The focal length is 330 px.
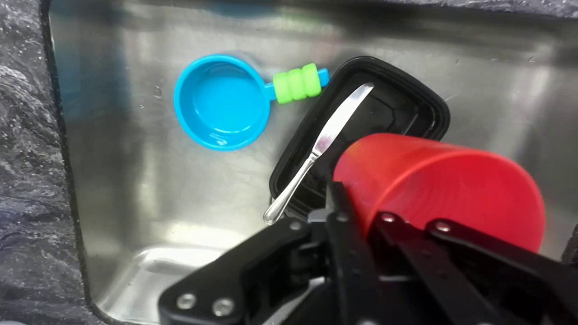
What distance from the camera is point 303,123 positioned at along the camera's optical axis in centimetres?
42.5

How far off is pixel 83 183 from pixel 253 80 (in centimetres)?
23.2

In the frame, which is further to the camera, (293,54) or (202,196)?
(202,196)

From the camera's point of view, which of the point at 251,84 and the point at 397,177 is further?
the point at 251,84

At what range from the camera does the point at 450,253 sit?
11.4 centimetres

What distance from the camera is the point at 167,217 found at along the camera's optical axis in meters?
0.517

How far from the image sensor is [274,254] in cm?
10.4

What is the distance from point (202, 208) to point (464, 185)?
0.408 metres

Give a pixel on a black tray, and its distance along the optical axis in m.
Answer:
(397, 99), 0.420 m

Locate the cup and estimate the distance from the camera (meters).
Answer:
(451, 181), 0.178 meters

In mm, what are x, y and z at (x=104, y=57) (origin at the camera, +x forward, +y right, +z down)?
(389, -217, -125)

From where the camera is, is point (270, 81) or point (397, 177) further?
point (270, 81)

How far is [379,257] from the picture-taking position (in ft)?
0.409

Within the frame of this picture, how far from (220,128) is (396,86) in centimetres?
23.3

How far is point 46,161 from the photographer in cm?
33.9

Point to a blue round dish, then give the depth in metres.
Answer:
(221, 101), 0.435 metres

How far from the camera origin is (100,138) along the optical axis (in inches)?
15.87

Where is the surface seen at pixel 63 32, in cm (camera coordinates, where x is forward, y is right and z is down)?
(31.8, -21.6, -12.7)

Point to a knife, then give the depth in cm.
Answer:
(338, 122), 43.9 cm

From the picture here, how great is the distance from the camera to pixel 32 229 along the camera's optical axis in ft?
1.221

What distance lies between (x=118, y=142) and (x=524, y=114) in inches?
20.78
